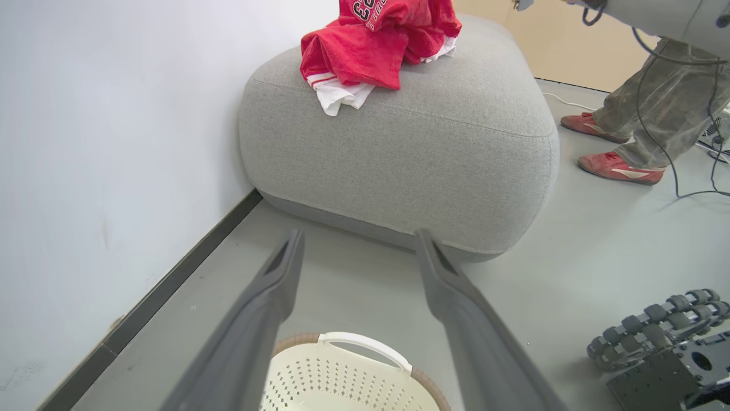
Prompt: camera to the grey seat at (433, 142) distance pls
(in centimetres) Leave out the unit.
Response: 41.6

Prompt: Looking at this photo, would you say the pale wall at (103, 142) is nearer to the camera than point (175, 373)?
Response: Yes

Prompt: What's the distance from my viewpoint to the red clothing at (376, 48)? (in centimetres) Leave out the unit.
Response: 39.6

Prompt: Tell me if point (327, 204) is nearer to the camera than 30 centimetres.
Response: No

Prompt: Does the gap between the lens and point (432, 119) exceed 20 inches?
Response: No

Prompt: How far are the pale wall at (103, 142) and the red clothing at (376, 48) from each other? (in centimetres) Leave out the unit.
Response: 37.3

